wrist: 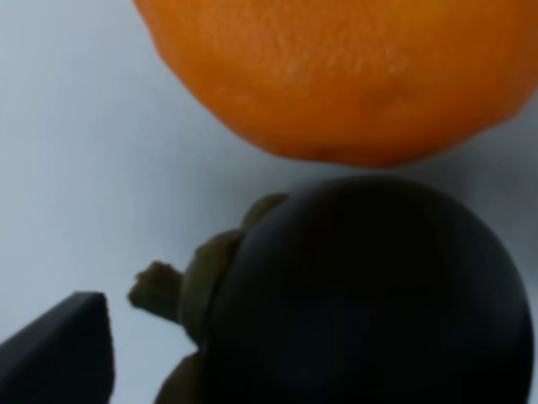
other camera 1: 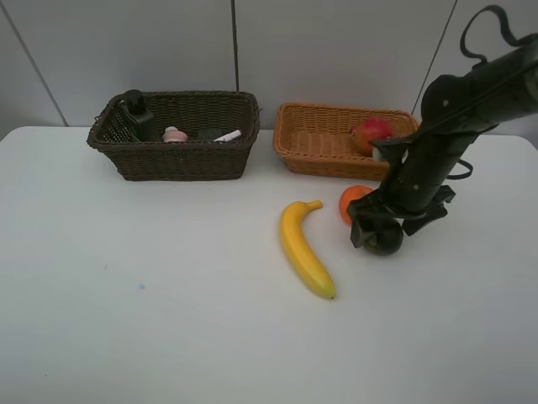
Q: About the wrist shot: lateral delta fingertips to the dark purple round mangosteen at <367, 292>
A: right: 0.3 cm
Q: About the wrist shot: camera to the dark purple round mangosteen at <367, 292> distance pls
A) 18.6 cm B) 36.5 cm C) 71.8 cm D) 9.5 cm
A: D
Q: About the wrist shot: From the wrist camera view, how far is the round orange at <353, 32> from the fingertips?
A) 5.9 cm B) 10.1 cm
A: A
